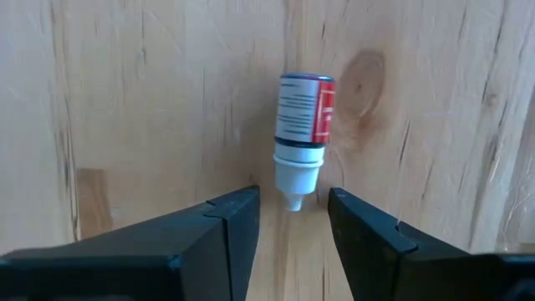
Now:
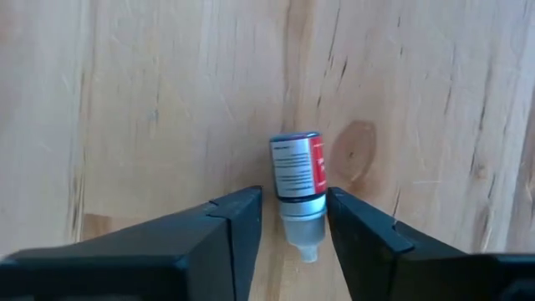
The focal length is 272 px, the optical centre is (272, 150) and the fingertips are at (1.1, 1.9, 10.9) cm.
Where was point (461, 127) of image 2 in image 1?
[475, 52]
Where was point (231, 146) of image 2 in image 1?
[230, 83]
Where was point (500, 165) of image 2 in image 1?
[513, 91]
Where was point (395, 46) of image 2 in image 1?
out of view
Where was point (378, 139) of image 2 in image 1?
[387, 69]
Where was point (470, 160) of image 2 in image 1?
[482, 88]
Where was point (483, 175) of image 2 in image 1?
[495, 103]
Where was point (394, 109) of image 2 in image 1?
[405, 34]
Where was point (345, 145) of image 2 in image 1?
[353, 77]
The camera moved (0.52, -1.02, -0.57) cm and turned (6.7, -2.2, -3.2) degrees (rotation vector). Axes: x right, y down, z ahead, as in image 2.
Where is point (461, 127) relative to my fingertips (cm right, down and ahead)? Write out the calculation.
Match in image 1: (475, 52)
Lens distortion: small
Without the rotation = (475, 52) rotated by (-6.7, 2.2, 3.2) degrees = (489, 96)
Shift in y = 96 − 127 = -31 px
Pixels from centre = 96 − 150 = -54 px
Depth = (focal length × move down − pixels from centre × move ahead) ÷ shift = (272 × (-1.02) − (-54) × (-0.57)) ÷ (-31) = (-277.44 − 30.78) ÷ (-31) = -308.22 ÷ (-31) = 9.9 cm
Right of the camera = (x − centre x) × depth ÷ focal length = (461 − 272) × 9.9 ÷ 272 = 6.9 cm
Down from the camera = (y − centre y) × depth ÷ focal length = (127 − 150) × 9.9 ÷ 272 = -0.8 cm
Offset = (right, down, depth) − fingertips = (6.9, -0.8, 9.9) − (1.1, 1.9, 10.9) = (5.8, -2.7, -1.0) cm
Between the fingers? no
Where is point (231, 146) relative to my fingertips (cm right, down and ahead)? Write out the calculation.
Match in image 1: (230, 83)
Lens distortion: small
Without the rotation = (230, 83) rotated by (-6.7, 2.2, 3.2) degrees = (244, 114)
Shift in y = 114 − 146 = -32 px
Pixels from centre = 114 − 150 = -36 px
Depth = (focal length × move down − pixels from centre × move ahead) ÷ shift = (272 × (-1.02) − (-36) × (-0.57)) ÷ (-32) = (-277.44 − 20.52) ÷ (-32) = -297.96 ÷ (-32) = 9.3 cm
Right of the camera = (x − centre x) × depth ÷ focal length = (231 − 272) × 9.3 ÷ 272 = -1.4 cm
Down from the camera = (y − centre y) × depth ÷ focal length = (146 − 150) × 9.3 ÷ 272 = -0.1 cm
Offset = (right, down, depth) − fingertips = (-1.4, -0.1, 9.3) − (1.1, 1.9, 10.9) = (-2.5, -2.0, -1.6) cm
Between the fingers? no
